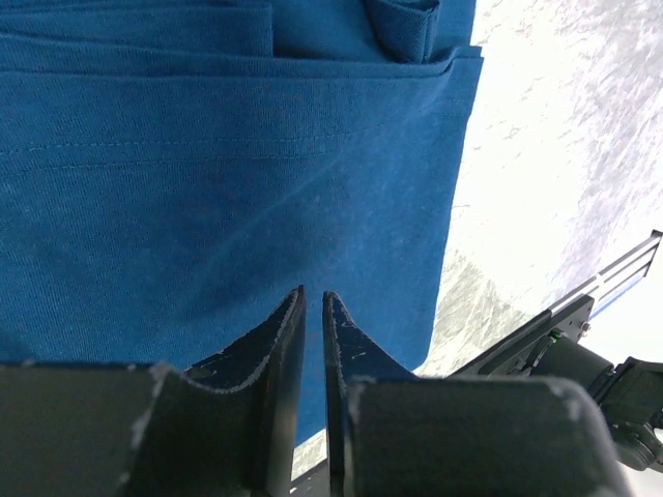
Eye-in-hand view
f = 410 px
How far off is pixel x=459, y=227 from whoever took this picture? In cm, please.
26.2 cm.

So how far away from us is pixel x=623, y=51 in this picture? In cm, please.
29.2 cm.

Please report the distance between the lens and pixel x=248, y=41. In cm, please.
11.4 cm.

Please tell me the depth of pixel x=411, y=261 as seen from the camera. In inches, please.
8.8 in.

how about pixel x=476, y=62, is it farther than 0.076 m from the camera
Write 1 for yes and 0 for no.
1

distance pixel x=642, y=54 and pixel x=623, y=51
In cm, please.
3.5 cm.

